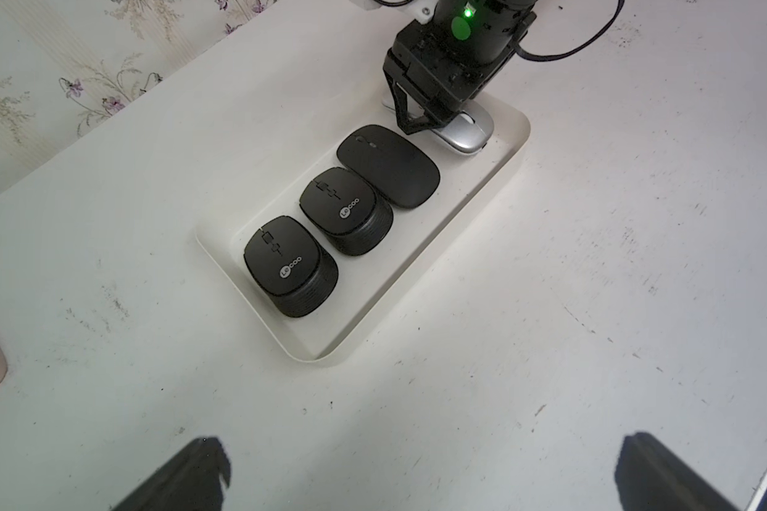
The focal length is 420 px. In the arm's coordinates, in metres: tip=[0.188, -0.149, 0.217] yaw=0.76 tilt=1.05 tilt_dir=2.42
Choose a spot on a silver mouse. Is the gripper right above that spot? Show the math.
Silver mouse: at (469, 135)
Spot straight below the gripper: (471, 489)
Offset right in the image ≈ 0.017 m
Offset up in the image ≈ 0.247 m
Image right, in the arm's axes = (cos(yaw), sin(yaw)) = (cos(0.76), sin(0.76)) = (0.725, 0.689)
Image up, in the arm's axes = (-sin(yaw), cos(yaw)) = (-0.689, 0.725)
Move = offset right × image right + offset up × image up = 0.017 × (0.725, 0.689) + 0.247 × (-0.689, 0.725) = (-0.158, 0.191) m
New position = tip + move = (0.188, -0.149) + (-0.158, 0.191) = (0.030, 0.042) m
Distance to move = √((-0.158)² + 0.191²) = 0.248 m
Lined up (within 0.02 m)? 0.248 ≥ 0.02, so no
